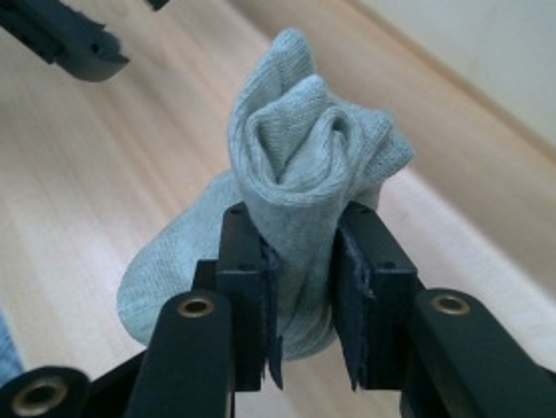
The estimated depth of the rolled grey-green sock at (306, 165) from the camera is 83 millimeters.
Seen from the camera, the surface at (251, 336) lies at a depth of 73 millimeters.
The image puts the surface at (21, 15) at a depth of 131 millimeters.
Looking through the camera, the surface at (129, 95) is about 219 millimeters away.
From the viewpoint of this photo, the surface at (444, 13) is 166 millimeters away.
